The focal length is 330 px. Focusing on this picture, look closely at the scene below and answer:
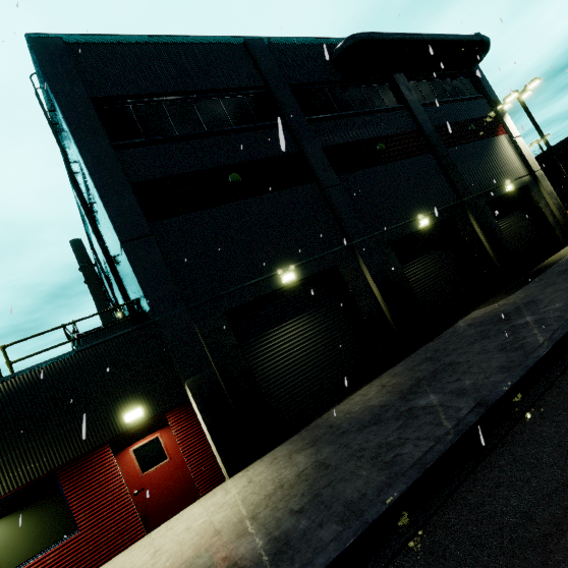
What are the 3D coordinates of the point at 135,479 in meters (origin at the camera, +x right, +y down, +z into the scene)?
(-3.84, 5.09, 8.07)

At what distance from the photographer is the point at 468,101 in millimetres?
21016

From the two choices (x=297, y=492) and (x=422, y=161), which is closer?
(x=297, y=492)

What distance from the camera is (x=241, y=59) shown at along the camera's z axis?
14.3 metres

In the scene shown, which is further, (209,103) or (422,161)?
(422,161)

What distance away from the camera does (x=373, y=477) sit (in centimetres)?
560

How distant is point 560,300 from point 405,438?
25.7 ft

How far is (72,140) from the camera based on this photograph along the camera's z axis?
1028 centimetres

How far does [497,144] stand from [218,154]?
1806 centimetres

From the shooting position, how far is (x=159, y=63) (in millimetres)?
12506

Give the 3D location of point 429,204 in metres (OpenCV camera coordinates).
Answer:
(7.04, -3.83, 16.30)

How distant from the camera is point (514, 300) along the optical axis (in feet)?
43.3

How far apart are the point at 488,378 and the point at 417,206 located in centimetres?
1044

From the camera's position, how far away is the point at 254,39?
14.7 metres

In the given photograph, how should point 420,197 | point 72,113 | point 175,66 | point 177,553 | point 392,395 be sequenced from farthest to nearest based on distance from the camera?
point 420,197 > point 175,66 > point 72,113 > point 392,395 > point 177,553

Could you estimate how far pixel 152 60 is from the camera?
12.4 m

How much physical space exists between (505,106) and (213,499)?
2774 centimetres

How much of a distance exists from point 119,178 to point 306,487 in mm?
10007

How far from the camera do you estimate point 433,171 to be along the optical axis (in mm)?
17258

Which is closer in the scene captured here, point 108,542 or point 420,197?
point 108,542

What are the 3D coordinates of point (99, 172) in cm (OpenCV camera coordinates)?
(-567, -338, 1002)

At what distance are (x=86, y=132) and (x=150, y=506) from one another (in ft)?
36.1

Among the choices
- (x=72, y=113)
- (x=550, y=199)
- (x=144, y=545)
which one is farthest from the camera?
(x=550, y=199)
